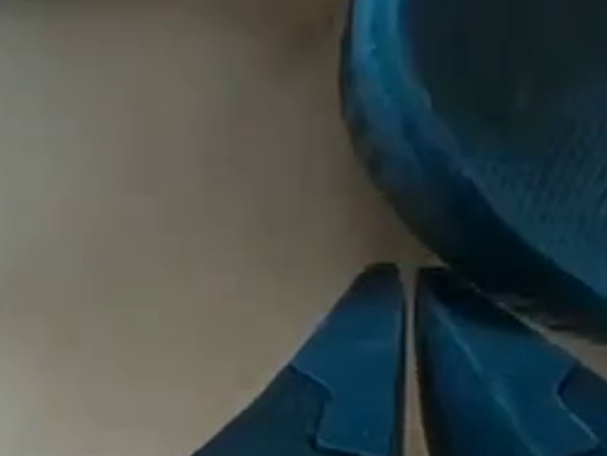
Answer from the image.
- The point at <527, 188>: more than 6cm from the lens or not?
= Yes
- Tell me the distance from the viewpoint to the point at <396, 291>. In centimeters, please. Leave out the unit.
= 9.6
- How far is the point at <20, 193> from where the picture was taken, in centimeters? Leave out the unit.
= 11.7
